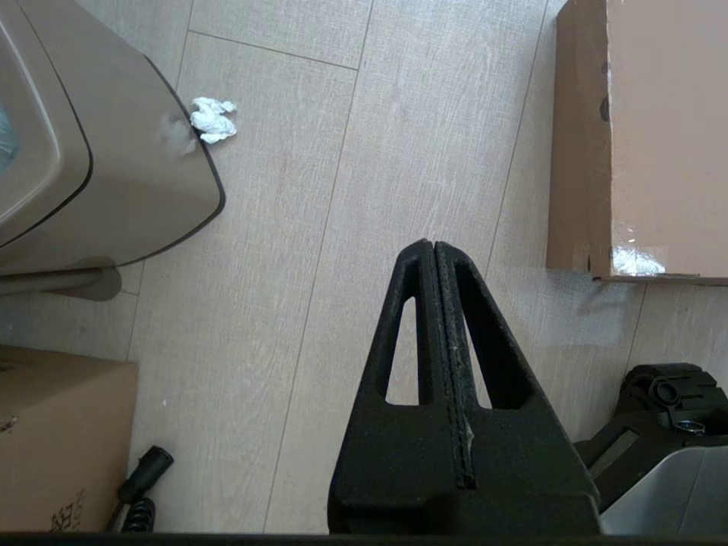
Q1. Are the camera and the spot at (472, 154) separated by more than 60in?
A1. no

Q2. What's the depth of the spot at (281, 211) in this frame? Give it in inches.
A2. Approximately 25.3in.

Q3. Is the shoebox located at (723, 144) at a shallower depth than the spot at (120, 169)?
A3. no

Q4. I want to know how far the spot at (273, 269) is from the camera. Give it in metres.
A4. 0.651m, roughly.

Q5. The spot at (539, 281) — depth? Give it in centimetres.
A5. It's roughly 63.5cm from the lens.

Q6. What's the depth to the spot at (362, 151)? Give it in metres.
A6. Looks like 0.631m.

